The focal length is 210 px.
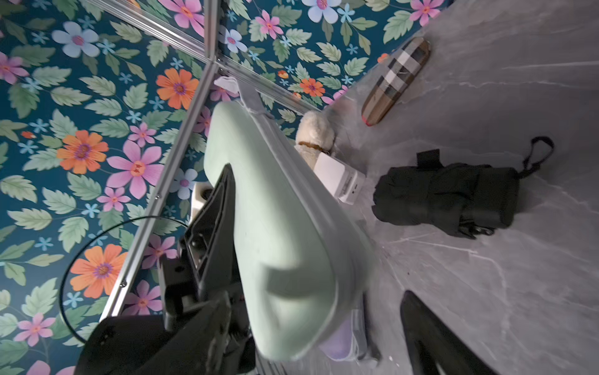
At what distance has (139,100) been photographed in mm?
590

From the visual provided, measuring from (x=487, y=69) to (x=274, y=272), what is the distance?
0.347 metres

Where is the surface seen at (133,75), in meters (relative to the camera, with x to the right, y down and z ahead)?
(-0.492, -0.281, 0.587)

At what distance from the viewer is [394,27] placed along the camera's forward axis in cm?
43.4

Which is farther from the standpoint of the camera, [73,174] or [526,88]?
[73,174]

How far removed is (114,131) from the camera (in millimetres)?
561

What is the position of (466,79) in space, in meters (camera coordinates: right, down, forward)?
(0.219, -0.133, 0.291)

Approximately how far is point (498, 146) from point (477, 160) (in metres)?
0.023

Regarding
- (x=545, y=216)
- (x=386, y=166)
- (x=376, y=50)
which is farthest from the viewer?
(x=376, y=50)

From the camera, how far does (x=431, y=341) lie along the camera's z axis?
2.80 inches

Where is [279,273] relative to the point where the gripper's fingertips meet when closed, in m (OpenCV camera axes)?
(-0.014, -0.011, 0.002)

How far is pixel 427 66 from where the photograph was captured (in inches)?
14.17

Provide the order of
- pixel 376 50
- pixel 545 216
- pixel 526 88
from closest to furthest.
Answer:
pixel 545 216
pixel 526 88
pixel 376 50

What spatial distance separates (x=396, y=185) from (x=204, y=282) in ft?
0.789

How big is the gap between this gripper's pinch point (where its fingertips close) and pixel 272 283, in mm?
20

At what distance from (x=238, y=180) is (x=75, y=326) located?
2.289ft

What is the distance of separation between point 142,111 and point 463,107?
751 mm

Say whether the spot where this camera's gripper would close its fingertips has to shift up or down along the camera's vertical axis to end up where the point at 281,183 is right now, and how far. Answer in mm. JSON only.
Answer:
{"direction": "up", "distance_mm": 50}

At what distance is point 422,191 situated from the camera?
0.248m

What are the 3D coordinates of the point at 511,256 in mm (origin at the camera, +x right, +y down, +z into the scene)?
(190, 65, 197)

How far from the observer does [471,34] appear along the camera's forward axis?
30.4cm

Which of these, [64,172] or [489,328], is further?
[64,172]

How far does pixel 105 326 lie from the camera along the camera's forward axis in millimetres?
166

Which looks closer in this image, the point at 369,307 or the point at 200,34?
the point at 369,307

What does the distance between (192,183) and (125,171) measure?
161 millimetres

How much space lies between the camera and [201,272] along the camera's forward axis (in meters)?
0.152

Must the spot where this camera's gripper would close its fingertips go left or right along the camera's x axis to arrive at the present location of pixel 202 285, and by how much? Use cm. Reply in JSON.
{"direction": "left", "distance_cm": 7.7}
